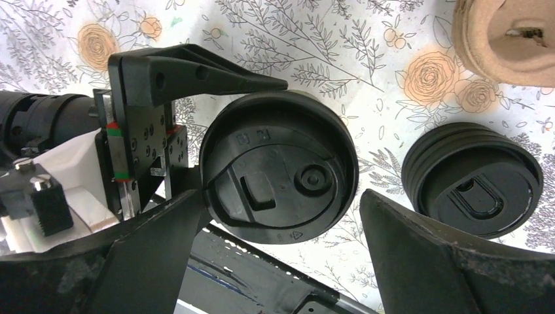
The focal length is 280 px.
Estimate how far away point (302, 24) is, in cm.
22.5
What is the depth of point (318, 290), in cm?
32.4
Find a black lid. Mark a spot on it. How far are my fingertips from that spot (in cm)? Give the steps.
Where the fingertips would meet: pixel (278, 195), depth: about 14.9 cm
Black lid: pixel (278, 176), depth: about 14.2 cm
Ahead = object depth - fingertip depth = 14.2 - 14.9 = -0.7 cm
Right of the fingertips: about 0.0 cm
Down from the fingertips: about -1.0 cm
Distance = sqrt(ahead^2 + right^2 + down^2) = sqrt((-0.7)^2 + 0.0^2 + (-1.0)^2) = 1.2 cm
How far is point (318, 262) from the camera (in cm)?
31.2
